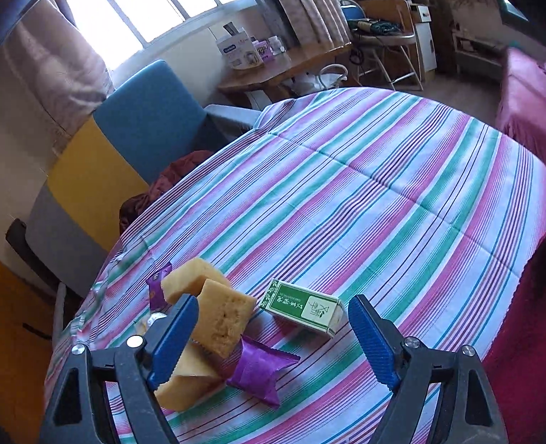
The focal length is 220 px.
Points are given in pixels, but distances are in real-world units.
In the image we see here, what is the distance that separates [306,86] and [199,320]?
3.003ft

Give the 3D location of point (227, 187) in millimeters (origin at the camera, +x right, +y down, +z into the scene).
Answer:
(-79, -61, 377)

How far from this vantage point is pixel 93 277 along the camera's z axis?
80.9 cm

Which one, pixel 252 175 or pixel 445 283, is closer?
pixel 445 283

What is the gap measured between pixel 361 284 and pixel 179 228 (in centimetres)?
31.3

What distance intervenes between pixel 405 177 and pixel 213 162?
375mm

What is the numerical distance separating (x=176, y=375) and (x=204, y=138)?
0.862 meters

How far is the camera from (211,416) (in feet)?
0.516

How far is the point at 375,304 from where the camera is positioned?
17.2 centimetres

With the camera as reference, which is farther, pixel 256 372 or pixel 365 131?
pixel 365 131

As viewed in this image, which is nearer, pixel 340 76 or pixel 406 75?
pixel 340 76

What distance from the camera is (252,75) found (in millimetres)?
807

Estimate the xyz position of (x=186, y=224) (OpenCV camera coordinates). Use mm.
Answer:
(-151, 3, 366)

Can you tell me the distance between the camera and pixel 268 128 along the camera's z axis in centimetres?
47.0

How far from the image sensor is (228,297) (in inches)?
8.08

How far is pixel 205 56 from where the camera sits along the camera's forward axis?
0.902m

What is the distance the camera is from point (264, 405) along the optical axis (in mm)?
152

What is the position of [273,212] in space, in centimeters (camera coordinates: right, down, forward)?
(0.1, -1.2, 29.4)

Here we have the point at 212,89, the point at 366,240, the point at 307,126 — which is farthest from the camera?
the point at 212,89

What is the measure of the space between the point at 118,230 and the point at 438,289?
1.063 meters

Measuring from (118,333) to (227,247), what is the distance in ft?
0.893

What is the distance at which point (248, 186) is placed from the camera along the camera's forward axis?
35.2 cm

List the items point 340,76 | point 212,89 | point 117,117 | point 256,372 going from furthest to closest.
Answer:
point 212,89
point 340,76
point 117,117
point 256,372
